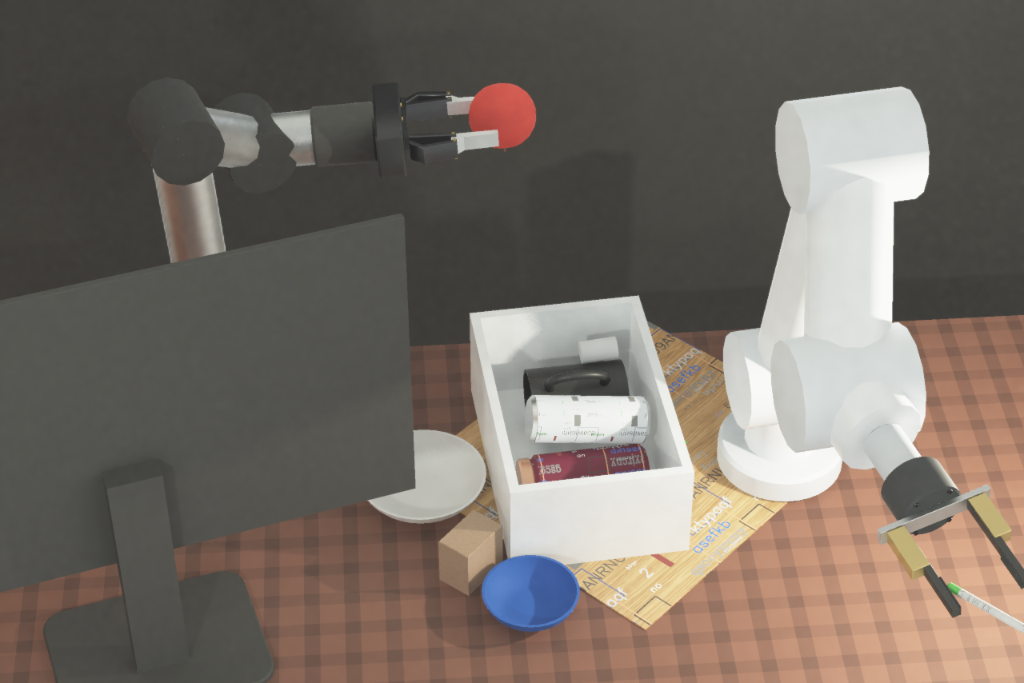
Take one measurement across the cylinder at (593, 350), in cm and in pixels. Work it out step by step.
Physical size: about 4.5 cm
Opposite edges: (579, 353), (617, 346)
Size in the image = sqrt((617 - 579)^2 + (353 - 346)^2) = 39 px
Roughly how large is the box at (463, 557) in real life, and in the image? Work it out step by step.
Physical size: about 8.8 cm
Opposite edges: (442, 580), (498, 523)
Size in the image = sqrt((498 - 442)^2 + (580 - 523)^2) = 80 px
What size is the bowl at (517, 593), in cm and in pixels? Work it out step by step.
Physical size: about 10.4 cm
Opposite edges: (482, 593), (578, 593)
Size in the image = 578 - 482 = 96 px
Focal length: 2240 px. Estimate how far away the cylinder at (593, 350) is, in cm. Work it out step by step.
Distance from the camera = focal length * physical size / size in the image = 2240 * 4.5 / 39 = 258.5 cm
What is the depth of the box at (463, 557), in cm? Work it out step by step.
Distance from the camera = focal length * physical size / size in the image = 2240 * 8.8 / 80 = 246.4 cm
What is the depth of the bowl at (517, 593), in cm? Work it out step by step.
Distance from the camera = focal length * physical size / size in the image = 2240 * 10.4 / 96 = 242.7 cm
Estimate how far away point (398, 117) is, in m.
2.50
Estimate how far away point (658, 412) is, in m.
2.52
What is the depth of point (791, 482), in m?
2.52
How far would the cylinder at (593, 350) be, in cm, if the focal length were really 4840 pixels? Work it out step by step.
Distance from the camera = focal length * physical size / size in the image = 4840 * 4.5 / 39 = 558.5 cm
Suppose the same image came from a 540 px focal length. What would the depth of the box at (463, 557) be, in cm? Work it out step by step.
Distance from the camera = focal length * physical size / size in the image = 540 * 8.8 / 80 = 59.4 cm
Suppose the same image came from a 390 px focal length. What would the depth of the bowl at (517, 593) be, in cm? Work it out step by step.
Distance from the camera = focal length * physical size / size in the image = 390 * 10.4 / 96 = 42.2 cm
